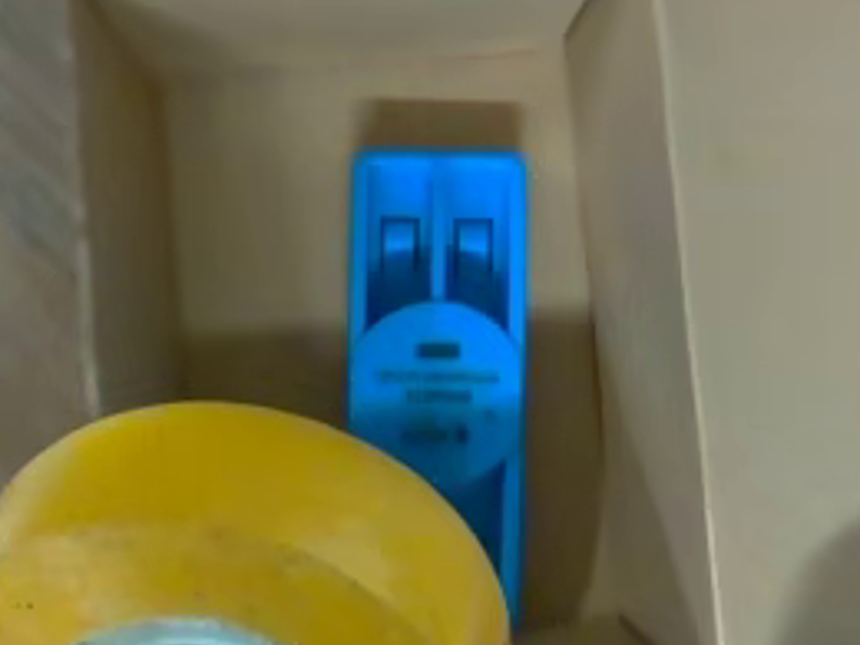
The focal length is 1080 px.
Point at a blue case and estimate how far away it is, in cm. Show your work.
Position in the image: (438, 332)
Edges: (350, 383), (519, 387)
Size in pixels = √((519 − 350)² + (387 − 383)²) = 169 px
Real size ≈ 4.9 cm
Distance from the camera = focal length × real size / size in pixels = 1080 × 4.9 / 169 = 31.3 cm
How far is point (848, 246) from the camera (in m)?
0.275
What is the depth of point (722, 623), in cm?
24.7
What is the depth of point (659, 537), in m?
0.286
